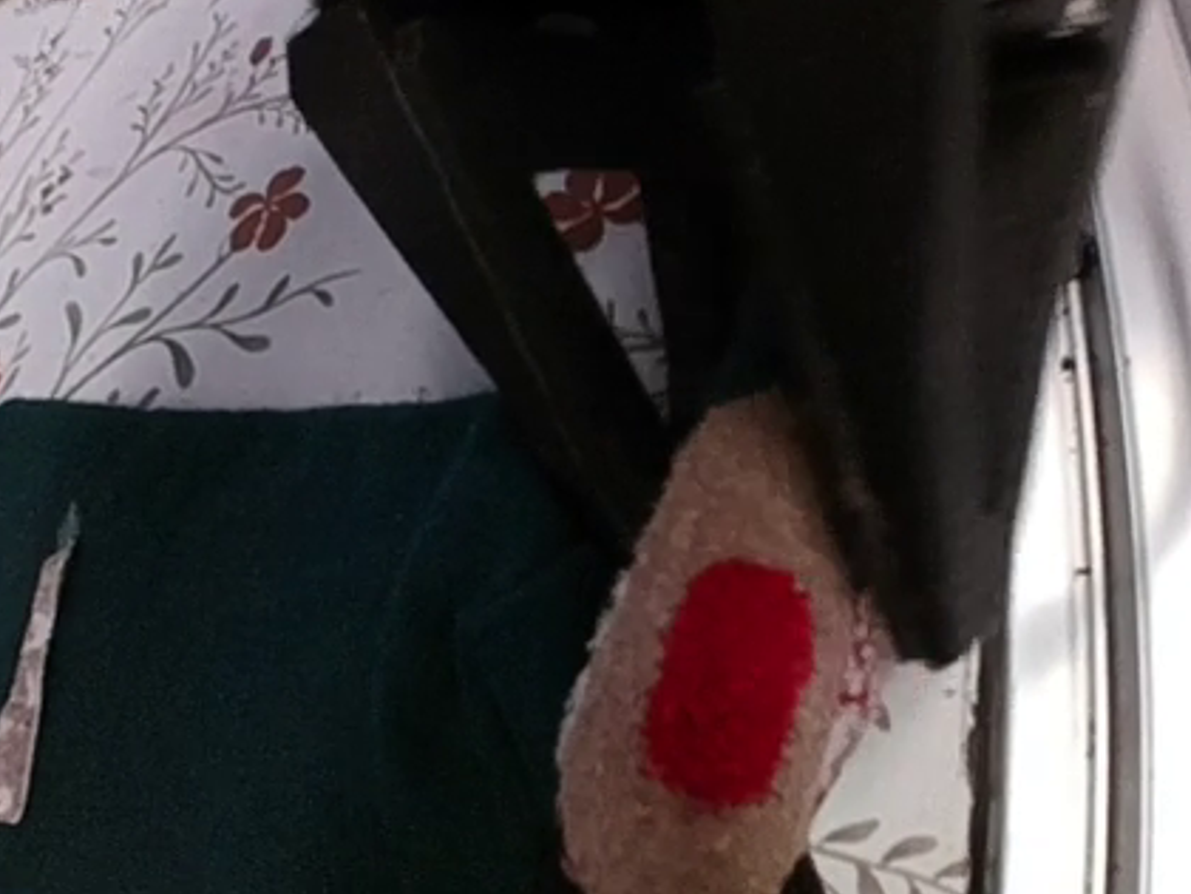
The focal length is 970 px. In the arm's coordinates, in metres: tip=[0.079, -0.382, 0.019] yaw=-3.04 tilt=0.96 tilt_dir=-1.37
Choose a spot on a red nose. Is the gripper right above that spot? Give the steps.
Red nose: pixel (738, 642)
Going straight down, the gripper lands at: (681, 848)
Offset right in the picture ≈ 0.009 m
Offset up in the picture ≈ 0.017 m
Picture right, in the arm's axes = (cos(yaw), sin(yaw)) = (cos(-3.04), sin(-3.04)) = (-0.995, -0.101)
Picture up, in the arm's axes = (-sin(yaw), cos(yaw)) = (0.101, -0.995)
Move = offset right × picture right + offset up × picture up = 0.009 × (-0.995, -0.101) + 0.017 × (0.101, -0.995) = (-0.007, -0.018) m
Goal = tip + move = (0.079, -0.382) + (-0.007, -0.018) = (0.072, -0.400) m
Length of the move = √((-0.007)² + (-0.018)²) = 0.019 m
Lined up (within 0.02 m)? 0.019 < 0.02, so yes
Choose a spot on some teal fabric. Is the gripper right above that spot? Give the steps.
Teal fabric: pixel (319, 654)
Going straight down, the gripper lands at: (681, 848)
Offset right in the picture ≈ -0.050 m
Offset up in the picture ≈ 0.023 m
Picture right, in the arm's axes = (cos(yaw), sin(yaw)) = (cos(-3.04), sin(-3.04)) = (-0.995, -0.101)
Picture up, in the arm's axes = (-sin(yaw), cos(yaw)) = (0.101, -0.995)
Move = offset right × picture right + offset up × picture up = -0.050 × (-0.995, -0.101) + 0.023 × (0.101, -0.995) = (0.052, -0.018) m
Goal = tip + move = (0.079, -0.382) + (0.052, -0.018) = (0.131, -0.400) m
Length of the move = √(0.052² + (-0.018)²) = 0.055 m
Lined up (within 0.02 m)? 0.055 ≥ 0.02, so no
